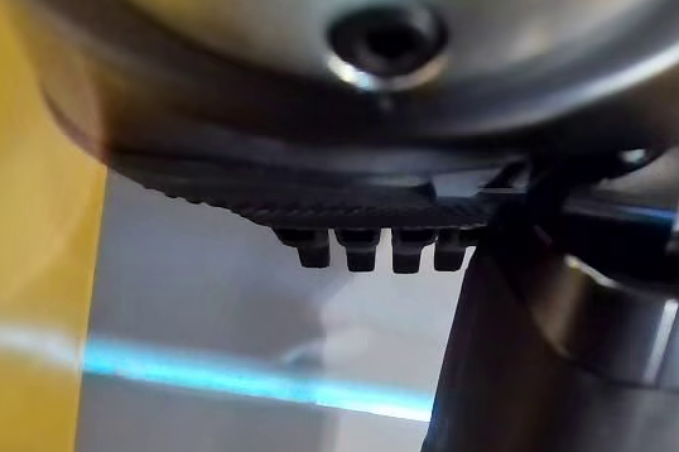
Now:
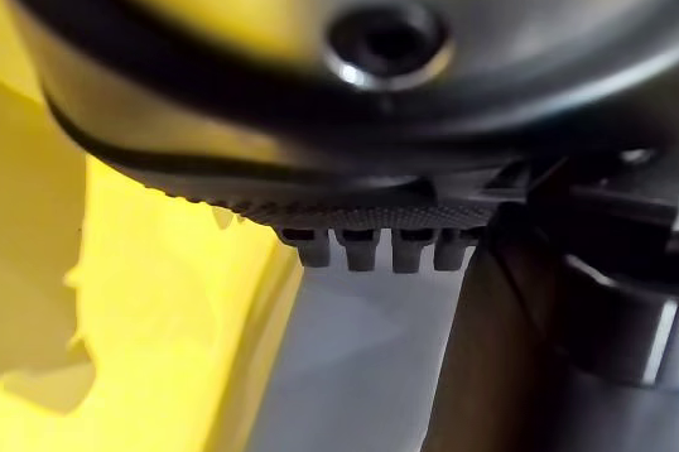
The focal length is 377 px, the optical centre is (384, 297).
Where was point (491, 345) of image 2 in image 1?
on the gripper
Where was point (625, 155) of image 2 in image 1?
on the gripper
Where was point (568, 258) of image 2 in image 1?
on the gripper
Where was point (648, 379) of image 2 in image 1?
moved
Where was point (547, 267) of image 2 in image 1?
on the gripper
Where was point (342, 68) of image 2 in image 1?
moved
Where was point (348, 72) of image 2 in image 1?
moved
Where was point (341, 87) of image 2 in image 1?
moved
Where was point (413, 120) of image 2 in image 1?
on the gripper
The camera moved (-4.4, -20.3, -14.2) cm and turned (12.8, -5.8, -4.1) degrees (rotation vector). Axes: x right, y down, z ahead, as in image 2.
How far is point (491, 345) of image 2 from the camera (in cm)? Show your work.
Match in image 1: it moves with the camera, so can't triangulate
Depth by eye ≈ 5.6 cm
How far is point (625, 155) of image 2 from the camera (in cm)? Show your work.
Match in image 1: it moves with the camera, so can't triangulate
Depth by eye ≈ 5.0 cm
